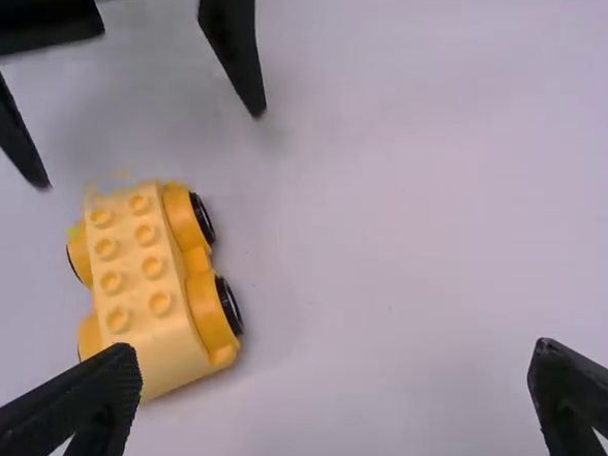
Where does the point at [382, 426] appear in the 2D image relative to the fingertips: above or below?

below

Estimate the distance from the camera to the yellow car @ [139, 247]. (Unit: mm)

162

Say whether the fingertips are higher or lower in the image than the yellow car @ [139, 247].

lower

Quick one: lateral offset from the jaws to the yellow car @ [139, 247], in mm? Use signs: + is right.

-78

